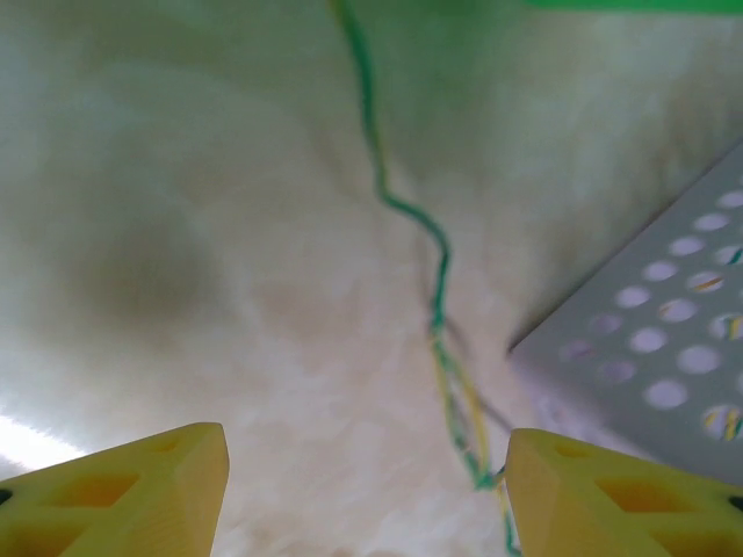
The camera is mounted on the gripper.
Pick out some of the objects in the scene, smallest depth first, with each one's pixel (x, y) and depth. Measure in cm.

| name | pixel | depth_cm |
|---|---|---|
| gray perforated basket | [644, 359] | 13.2 |
| green and yellow wire | [470, 440] | 17.6 |

